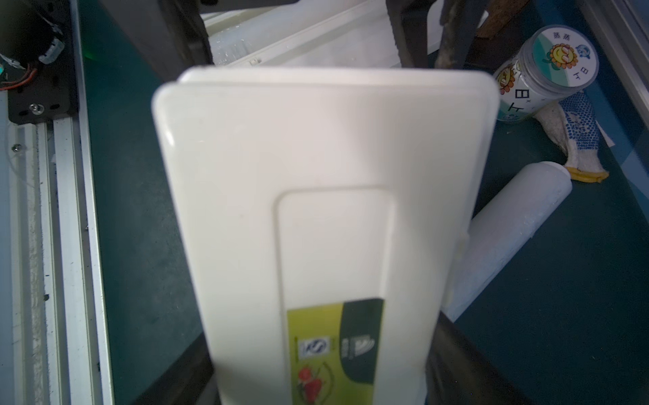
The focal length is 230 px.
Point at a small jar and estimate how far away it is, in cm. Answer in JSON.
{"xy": [553, 66], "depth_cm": 26.6}
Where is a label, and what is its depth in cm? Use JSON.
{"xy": [334, 332], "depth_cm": 7.3}
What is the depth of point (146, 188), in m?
0.288
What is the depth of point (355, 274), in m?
0.066
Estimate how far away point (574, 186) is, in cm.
33.9
